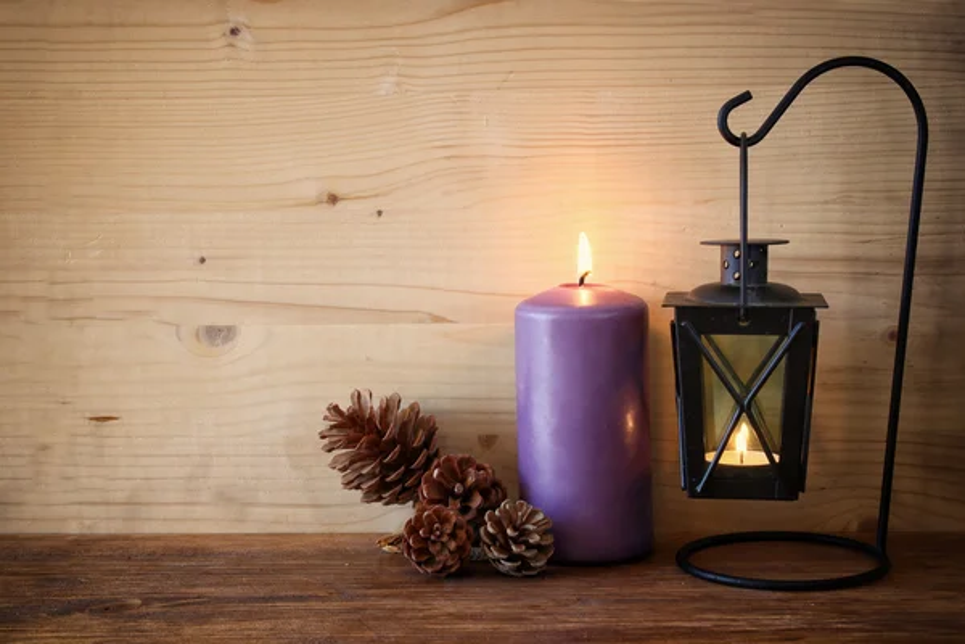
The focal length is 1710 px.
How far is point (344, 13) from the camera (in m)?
0.963
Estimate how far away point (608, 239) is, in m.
0.958
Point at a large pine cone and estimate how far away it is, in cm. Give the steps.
Location: (380, 446)
Edges: (328, 408), (420, 477)
Size in the image = √((420 − 328)² + (477 − 408)²) = 115 px
Physical size ≈ 6.3 cm
Depth = focal length × physical size ÷ size in the image = 1710 × 6.3 ÷ 115 = 93.7 cm
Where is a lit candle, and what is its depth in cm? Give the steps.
Location: (584, 414)
Edges: (581, 234), (597, 559)
Size in the image = √((597 − 581)² + (559 − 234)²) = 325 px
Physical size ≈ 17.2 cm
Depth = focal length × physical size ÷ size in the image = 1710 × 17.2 ÷ 325 = 90.5 cm
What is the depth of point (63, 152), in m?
0.981
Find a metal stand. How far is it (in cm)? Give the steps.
Location: (899, 342)
Edges: (808, 588), (851, 57)
Size in the image = √((851 − 808)² + (588 − 57)²) = 533 px
Physical size ≈ 28.0 cm
Depth = focal length × physical size ÷ size in the image = 1710 × 28.0 ÷ 533 = 89.8 cm
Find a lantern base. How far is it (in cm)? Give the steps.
Location: (784, 583)
Edges: (677, 557), (890, 565)
Size in the image = √((890 − 677)² + (565 − 557)²) = 213 px
Physical size ≈ 10.9 cm
Depth = focal length × physical size ÷ size in the image = 1710 × 10.9 ÷ 213 = 87.5 cm
